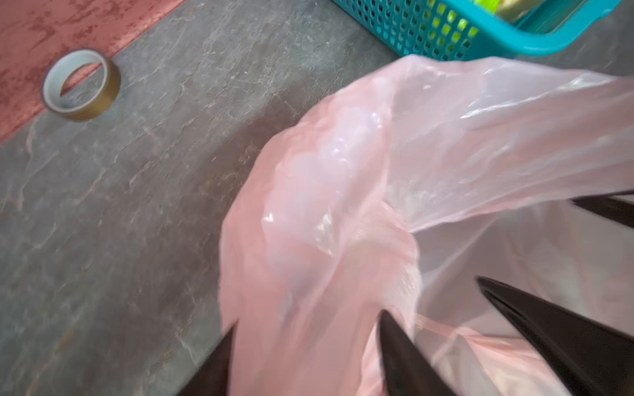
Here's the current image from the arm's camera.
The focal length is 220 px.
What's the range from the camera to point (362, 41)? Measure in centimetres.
About 28.3cm.
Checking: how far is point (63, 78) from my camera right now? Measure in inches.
Close to 11.6in.
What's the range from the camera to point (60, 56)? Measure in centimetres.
Roughly 29.0cm from the viewpoint.
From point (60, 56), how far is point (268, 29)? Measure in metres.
Around 0.273m.
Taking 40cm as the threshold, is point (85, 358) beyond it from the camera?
No.
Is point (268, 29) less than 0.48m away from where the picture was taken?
Yes.
